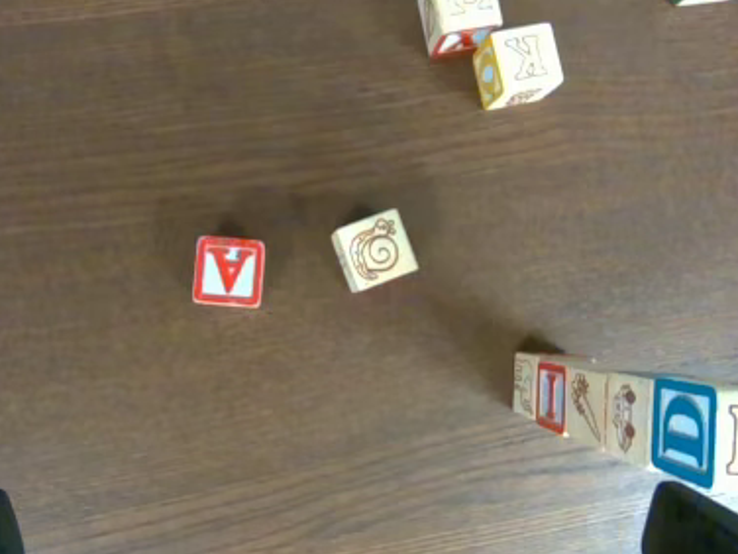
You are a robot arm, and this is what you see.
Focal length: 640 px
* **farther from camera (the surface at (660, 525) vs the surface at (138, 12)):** surface at (138, 12)
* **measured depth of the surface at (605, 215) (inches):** 13.6
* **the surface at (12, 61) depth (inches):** 12.0
